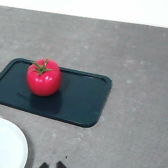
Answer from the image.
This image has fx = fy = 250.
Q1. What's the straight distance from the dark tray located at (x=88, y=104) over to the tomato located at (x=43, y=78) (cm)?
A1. 11.1

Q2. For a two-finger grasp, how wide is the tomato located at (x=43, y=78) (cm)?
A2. 7.4

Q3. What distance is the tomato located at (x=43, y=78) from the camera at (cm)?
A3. 51.3

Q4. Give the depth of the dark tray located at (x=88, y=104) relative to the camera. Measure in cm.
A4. 53.3

